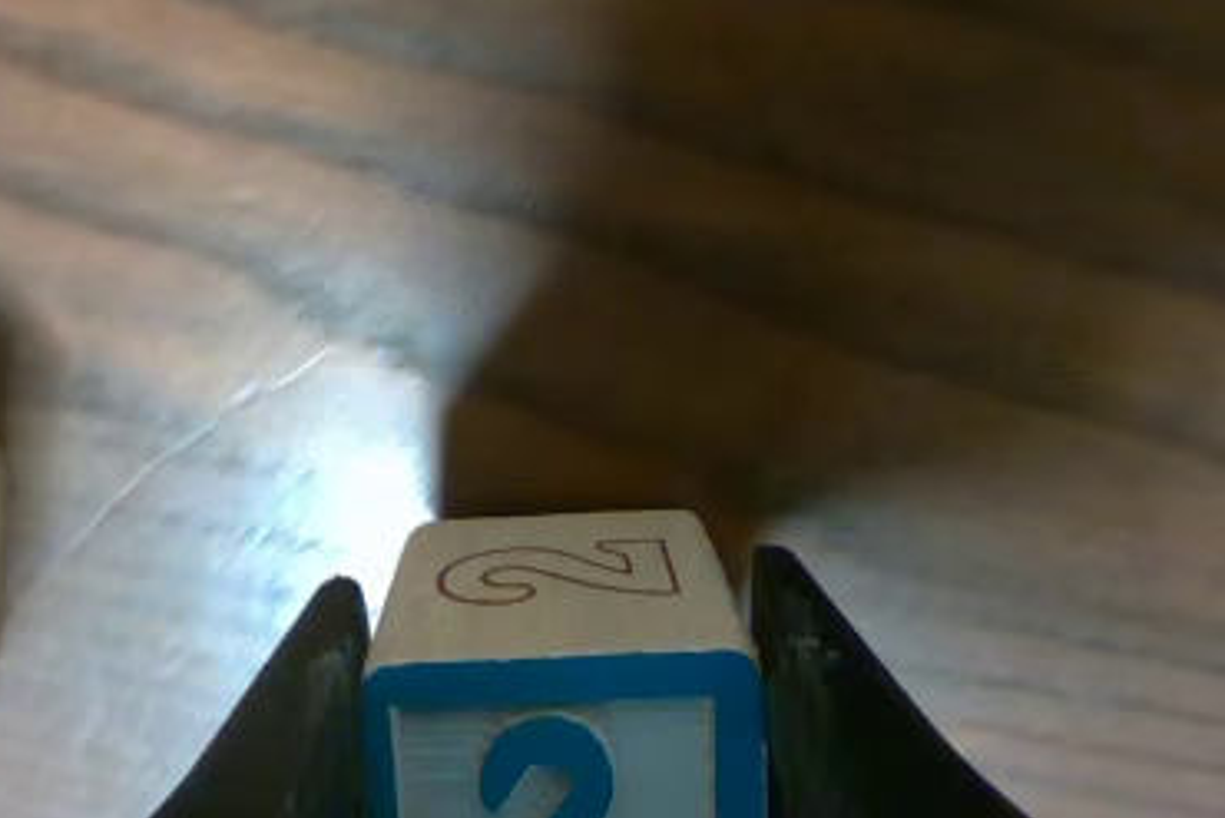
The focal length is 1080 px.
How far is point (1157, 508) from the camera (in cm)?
10.0
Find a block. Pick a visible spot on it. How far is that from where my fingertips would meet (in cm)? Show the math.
Where the fingertips would meet: pixel (523, 663), depth ≈ 9.5 cm
Block: pixel (561, 690), depth ≈ 7.6 cm
Forward = object depth - fingertip depth = 7.6 - 9.5 = -1.9 cm
Right of the fingertips ≈ 0.3 cm
Down from the fingertips ≈ -0.5 cm
Total distance = sqrt(forward^2 + right^2 + down^2) = sqrt((-1.9)^2 + 0.3^2 + (-0.5)^2) = 2.0 cm
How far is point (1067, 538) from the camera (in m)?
0.102
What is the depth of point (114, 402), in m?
0.115
